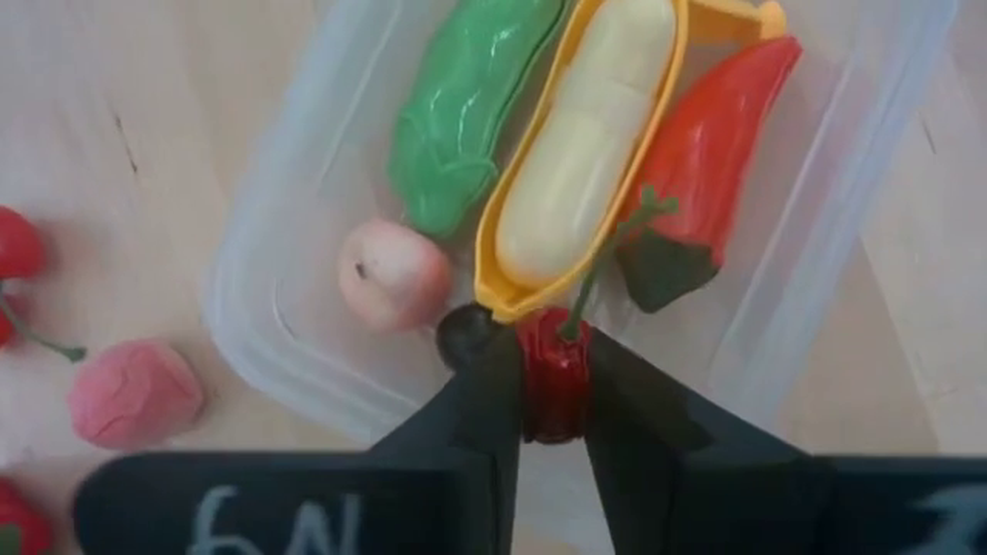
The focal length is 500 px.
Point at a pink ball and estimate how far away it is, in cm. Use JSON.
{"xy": [395, 276], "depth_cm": 13.2}
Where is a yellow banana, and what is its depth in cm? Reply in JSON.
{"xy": [592, 147], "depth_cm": 13.4}
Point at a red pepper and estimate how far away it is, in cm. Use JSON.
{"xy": [710, 147], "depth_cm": 14.0}
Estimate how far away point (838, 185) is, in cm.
16.5
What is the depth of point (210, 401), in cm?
16.4
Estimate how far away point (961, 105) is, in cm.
16.6
